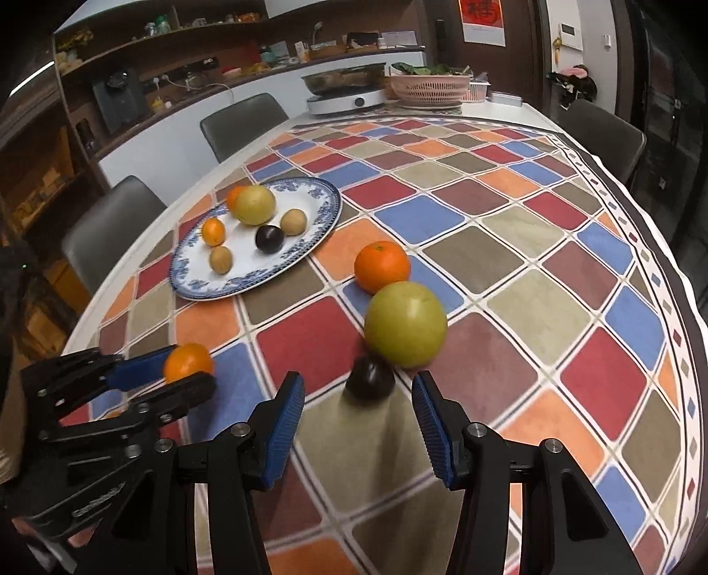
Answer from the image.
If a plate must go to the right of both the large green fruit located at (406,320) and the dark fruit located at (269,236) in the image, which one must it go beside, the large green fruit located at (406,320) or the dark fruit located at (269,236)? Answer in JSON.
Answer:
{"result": "the large green fruit"}
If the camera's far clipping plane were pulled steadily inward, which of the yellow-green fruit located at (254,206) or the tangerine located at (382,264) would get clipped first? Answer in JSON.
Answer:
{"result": "the yellow-green fruit"}
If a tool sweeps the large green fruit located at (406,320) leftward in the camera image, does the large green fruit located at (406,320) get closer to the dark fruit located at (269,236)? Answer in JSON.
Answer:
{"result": "yes"}
